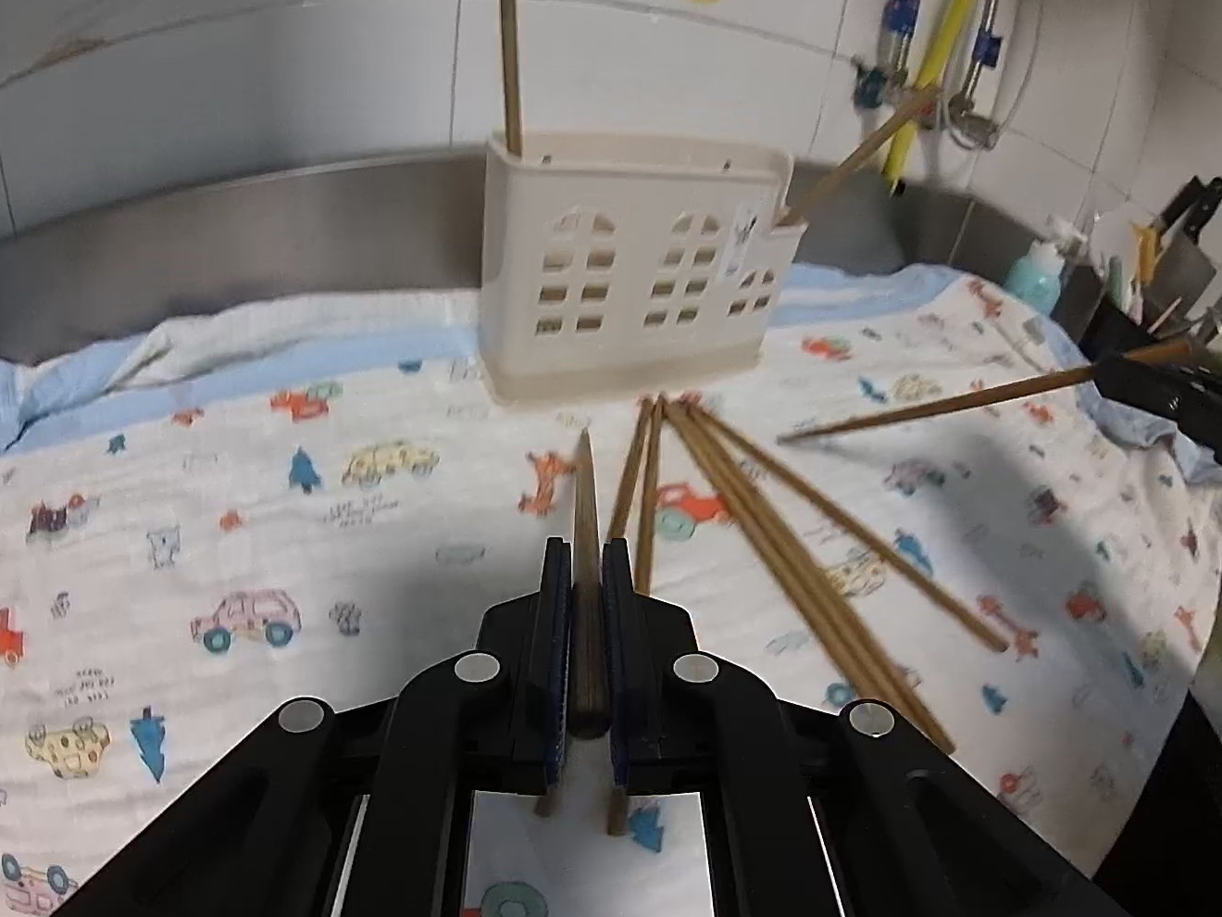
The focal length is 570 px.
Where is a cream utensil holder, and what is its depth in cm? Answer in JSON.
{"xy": [629, 285], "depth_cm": 29.5}
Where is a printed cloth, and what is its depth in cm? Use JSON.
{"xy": [213, 517], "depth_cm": 23.2}
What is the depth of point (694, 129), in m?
0.41
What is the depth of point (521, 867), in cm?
14.6
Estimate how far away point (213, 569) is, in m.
0.21
